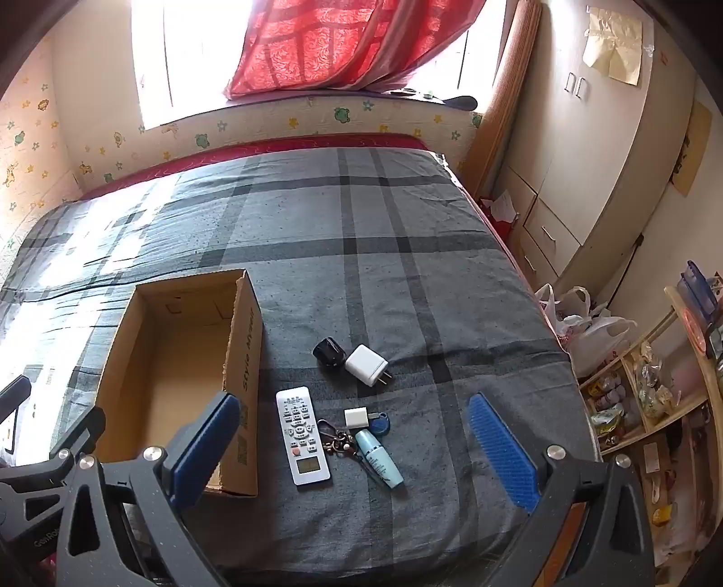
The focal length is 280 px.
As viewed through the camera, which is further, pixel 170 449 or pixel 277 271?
pixel 277 271

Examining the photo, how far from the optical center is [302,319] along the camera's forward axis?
1.511 ft

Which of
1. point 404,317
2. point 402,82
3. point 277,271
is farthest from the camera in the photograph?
point 402,82

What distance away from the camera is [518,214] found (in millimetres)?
1188

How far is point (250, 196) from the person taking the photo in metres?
0.699

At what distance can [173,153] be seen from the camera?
1033mm

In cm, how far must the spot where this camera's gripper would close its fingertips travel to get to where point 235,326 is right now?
24.1

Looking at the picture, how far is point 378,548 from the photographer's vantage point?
24.8cm

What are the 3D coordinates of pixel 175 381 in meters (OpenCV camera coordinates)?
(-0.295, 0.112, 0.377)

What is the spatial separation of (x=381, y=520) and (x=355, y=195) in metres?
0.713

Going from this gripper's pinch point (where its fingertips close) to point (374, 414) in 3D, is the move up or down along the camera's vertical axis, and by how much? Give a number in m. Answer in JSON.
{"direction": "down", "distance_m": 0.098}

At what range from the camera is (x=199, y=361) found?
40.2 cm

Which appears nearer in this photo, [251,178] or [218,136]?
[251,178]

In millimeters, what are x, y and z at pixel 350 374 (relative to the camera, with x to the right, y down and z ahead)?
(-9, 89, 404)

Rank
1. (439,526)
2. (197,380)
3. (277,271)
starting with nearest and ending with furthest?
(439,526)
(197,380)
(277,271)

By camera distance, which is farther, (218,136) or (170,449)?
(218,136)

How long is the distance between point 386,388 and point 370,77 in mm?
1243

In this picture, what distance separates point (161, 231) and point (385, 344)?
68.6 cm

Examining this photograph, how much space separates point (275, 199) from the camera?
0.687 m

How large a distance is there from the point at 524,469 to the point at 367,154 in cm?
98.7

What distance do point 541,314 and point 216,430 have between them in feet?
1.856

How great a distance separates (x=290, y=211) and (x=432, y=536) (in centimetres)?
71.1

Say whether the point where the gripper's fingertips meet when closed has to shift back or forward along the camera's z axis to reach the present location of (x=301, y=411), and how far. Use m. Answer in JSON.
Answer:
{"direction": "forward", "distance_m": 0.222}

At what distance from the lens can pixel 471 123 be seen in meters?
1.102

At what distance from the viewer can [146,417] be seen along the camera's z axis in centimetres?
33.3

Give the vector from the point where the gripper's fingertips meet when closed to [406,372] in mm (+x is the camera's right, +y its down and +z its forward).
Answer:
(74, 51, 273)

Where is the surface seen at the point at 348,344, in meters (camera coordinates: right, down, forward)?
(-0.013, 0.048, 0.432)
